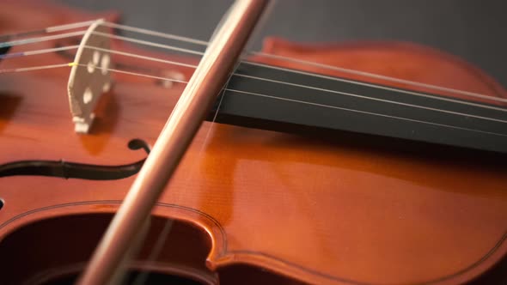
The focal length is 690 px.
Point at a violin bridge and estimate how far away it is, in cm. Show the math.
Pixel: (88, 76)
Opposite edges: (78, 132), (100, 19)
Span in pixels = sqrt((100 - 78)^2 + (132 - 19)^2) = 115 px
Actual span ≈ 4.1 cm
Depth = focal length * actual span / span in pixels = 690 * 4.1 / 115 = 24.6 cm
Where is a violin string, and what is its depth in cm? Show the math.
Pixel: (275, 97)
Opposite edges: (34, 69), (505, 135)
Span in pixels = sqrt((505 - 34)^2 + (135 - 69)^2) = 476 px
Actual span ≈ 16.5 cm
Depth = focal length * actual span / span in pixels = 690 * 16.5 / 476 = 23.9 cm
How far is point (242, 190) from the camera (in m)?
0.226
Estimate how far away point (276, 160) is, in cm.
23.4
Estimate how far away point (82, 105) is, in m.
0.237
